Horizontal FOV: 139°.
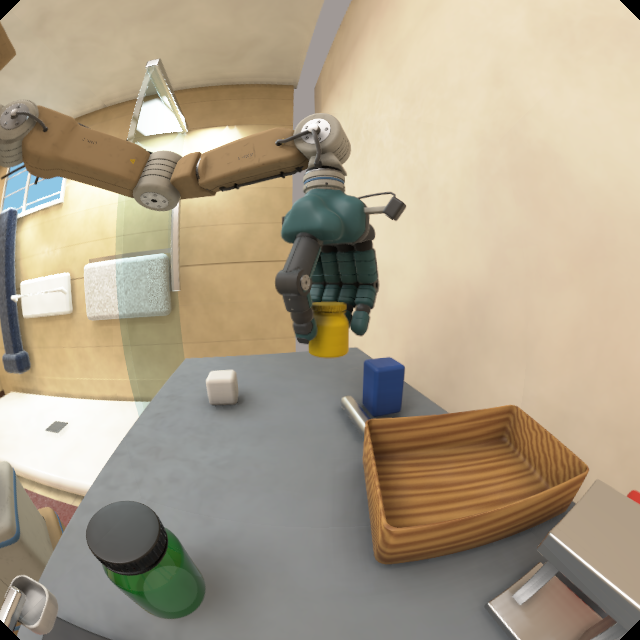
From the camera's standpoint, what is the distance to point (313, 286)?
1.409 feet

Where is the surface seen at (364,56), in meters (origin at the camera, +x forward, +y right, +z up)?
(0.755, 0.201, 1.188)

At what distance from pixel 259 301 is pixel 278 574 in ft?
5.92

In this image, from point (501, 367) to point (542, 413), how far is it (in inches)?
4.97

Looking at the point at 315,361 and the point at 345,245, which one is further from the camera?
the point at 315,361

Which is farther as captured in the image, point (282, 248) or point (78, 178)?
point (282, 248)

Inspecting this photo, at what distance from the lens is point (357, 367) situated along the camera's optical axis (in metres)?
0.59

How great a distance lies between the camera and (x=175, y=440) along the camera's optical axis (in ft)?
0.97

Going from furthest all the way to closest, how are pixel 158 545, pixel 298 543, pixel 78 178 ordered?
pixel 78 178 → pixel 298 543 → pixel 158 545

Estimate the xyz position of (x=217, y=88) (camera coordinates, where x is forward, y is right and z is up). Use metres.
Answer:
(1.471, -0.847, 1.912)

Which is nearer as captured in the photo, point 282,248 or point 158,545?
point 158,545

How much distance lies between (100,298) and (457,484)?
219.2 cm

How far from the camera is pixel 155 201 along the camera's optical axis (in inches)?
15.86

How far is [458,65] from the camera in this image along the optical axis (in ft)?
1.14

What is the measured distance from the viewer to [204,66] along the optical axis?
1188mm

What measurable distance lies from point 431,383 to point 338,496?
20.25 inches

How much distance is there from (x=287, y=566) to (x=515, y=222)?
56.1cm

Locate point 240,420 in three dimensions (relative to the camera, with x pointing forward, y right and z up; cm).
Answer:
(36.4, -11.9, -15.1)

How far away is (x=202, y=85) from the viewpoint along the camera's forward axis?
1416mm

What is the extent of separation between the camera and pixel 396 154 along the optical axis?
27.99 inches

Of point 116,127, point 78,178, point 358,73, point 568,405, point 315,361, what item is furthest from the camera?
point 116,127

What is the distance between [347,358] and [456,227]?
414 mm

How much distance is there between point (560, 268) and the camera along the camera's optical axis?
280mm
